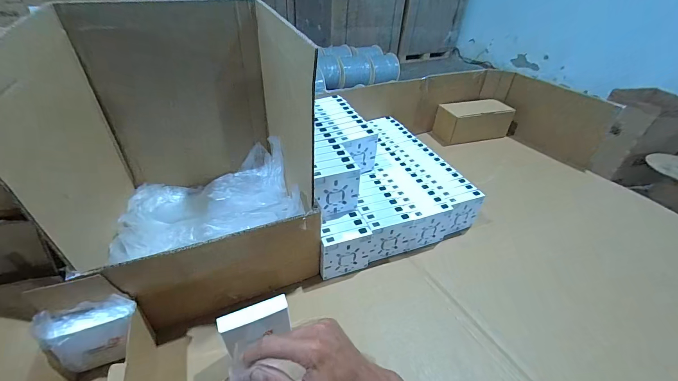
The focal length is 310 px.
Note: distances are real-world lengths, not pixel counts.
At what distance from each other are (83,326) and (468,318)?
52.4 centimetres

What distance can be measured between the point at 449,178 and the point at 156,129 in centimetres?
58.2

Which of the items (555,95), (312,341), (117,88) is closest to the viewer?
(312,341)

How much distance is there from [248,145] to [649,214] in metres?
0.968

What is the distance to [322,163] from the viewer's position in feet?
1.655

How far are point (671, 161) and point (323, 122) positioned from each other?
203.1cm

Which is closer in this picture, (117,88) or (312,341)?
(312,341)

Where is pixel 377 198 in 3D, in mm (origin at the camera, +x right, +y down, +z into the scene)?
(74, 15, 584)

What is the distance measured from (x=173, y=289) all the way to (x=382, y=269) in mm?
342

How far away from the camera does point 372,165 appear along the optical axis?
2.114ft

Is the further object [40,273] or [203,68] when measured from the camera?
[203,68]

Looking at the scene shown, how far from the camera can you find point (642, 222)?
30.01 inches

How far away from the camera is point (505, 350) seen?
452 mm

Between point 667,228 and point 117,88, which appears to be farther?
point 667,228

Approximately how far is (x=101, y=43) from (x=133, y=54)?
0.137 feet

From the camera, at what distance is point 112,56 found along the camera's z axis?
0.473 meters

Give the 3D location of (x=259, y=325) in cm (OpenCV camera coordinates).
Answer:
(-10.1, 17.0, 38.6)

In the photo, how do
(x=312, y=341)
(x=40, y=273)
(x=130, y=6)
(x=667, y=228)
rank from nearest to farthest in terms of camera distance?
(x=312, y=341), (x=40, y=273), (x=130, y=6), (x=667, y=228)

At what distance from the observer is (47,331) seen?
34.3 cm

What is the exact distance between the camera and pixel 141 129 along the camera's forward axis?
0.555 meters

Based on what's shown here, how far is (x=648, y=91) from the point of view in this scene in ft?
5.613

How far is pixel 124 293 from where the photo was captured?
375mm

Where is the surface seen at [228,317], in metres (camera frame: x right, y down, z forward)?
(-0.136, 0.157, 0.378)
